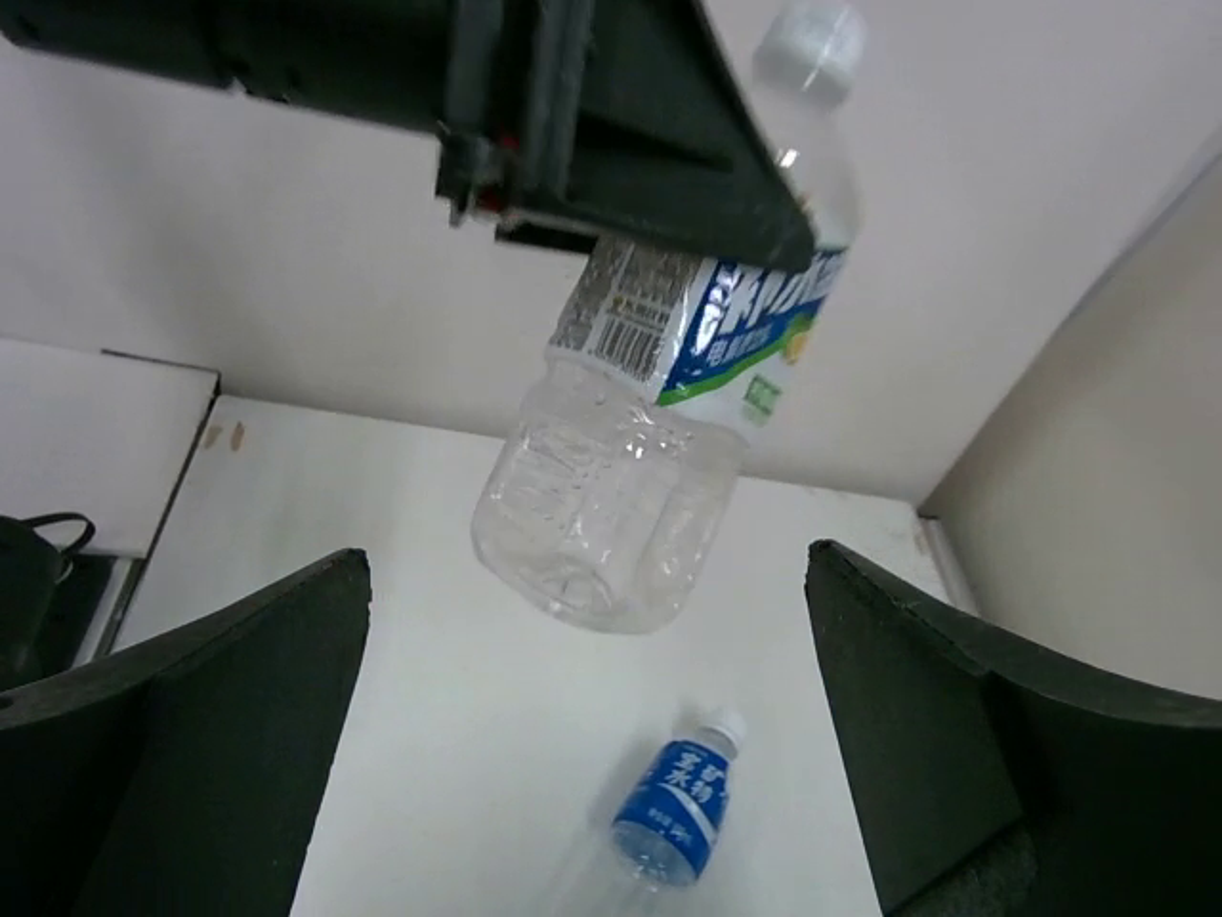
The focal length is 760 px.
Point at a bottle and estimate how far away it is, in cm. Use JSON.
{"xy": [676, 348], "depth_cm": 19.9}
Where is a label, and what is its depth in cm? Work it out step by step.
Location: (680, 797)
Endpoints: (664, 836), (717, 754)
Apparent span = sqrt((717 - 664)**2 + (836 - 754)**2) = 98 px
Physical span ~ 6.4 cm
Distance = focal length * physical span / apparent span = 760 * 6.4 / 98 = 49.6 cm
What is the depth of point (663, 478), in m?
0.226
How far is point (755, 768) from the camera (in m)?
0.564
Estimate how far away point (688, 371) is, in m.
0.202
